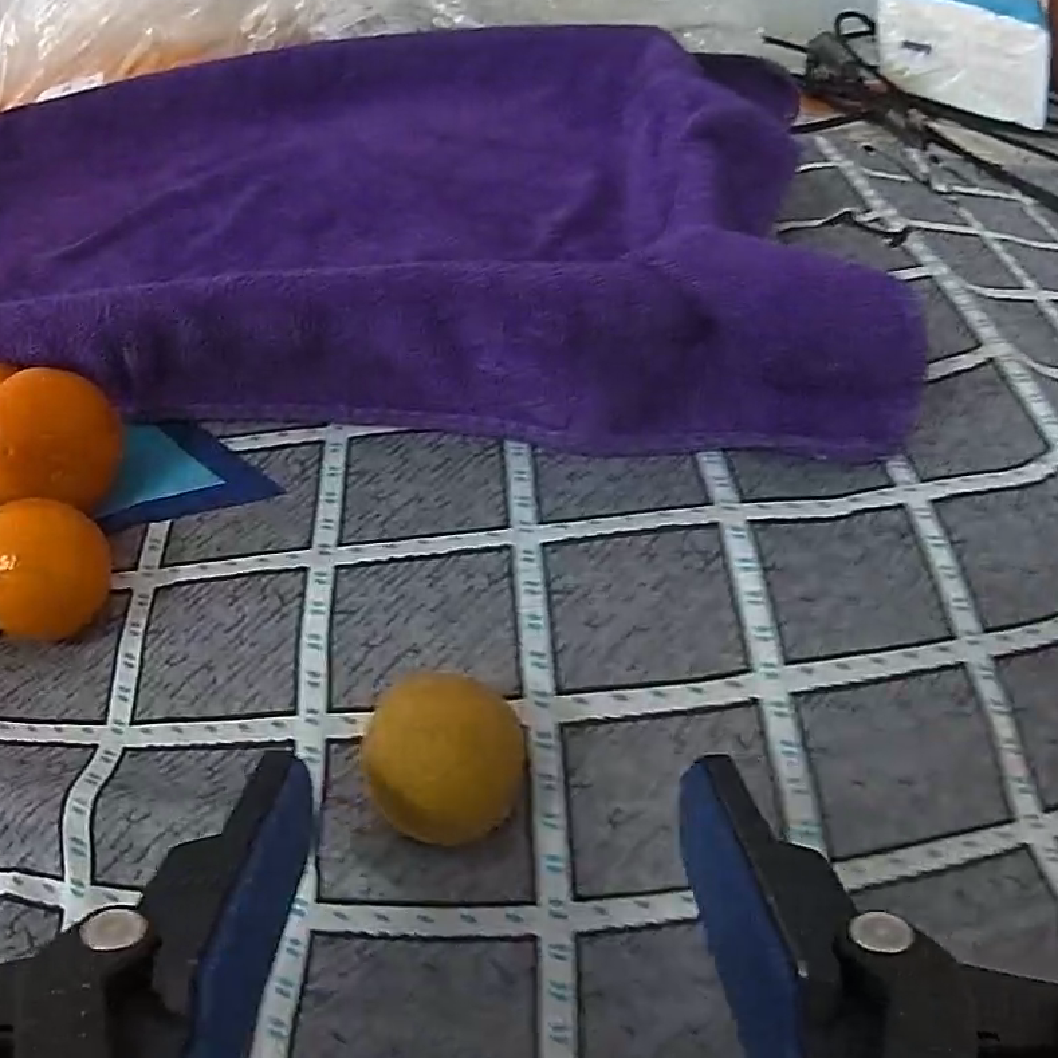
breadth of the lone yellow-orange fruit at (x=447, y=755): 3 cm
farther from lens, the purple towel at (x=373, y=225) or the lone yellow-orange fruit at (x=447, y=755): the purple towel
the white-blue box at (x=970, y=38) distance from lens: 29 cm
